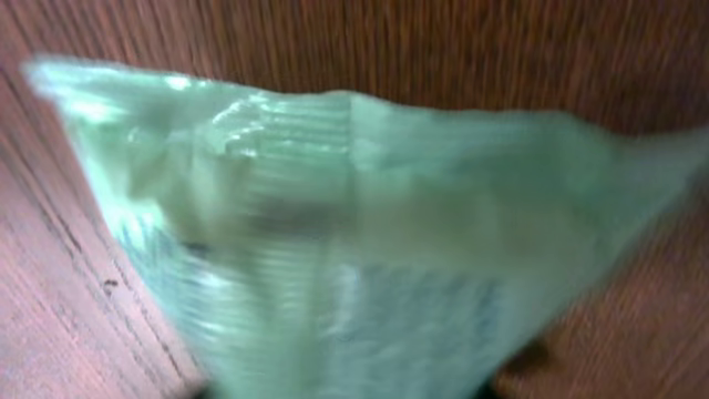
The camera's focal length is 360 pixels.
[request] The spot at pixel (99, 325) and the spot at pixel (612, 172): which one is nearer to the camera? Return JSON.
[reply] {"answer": "spot at pixel (612, 172)"}
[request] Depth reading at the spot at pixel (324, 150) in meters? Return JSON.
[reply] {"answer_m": 0.071}
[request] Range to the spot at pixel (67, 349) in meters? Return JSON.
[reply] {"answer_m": 0.113}
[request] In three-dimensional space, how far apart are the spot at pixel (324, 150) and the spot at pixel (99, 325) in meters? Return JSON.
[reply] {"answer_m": 0.092}
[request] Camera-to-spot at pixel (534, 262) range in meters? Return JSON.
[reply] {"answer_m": 0.082}
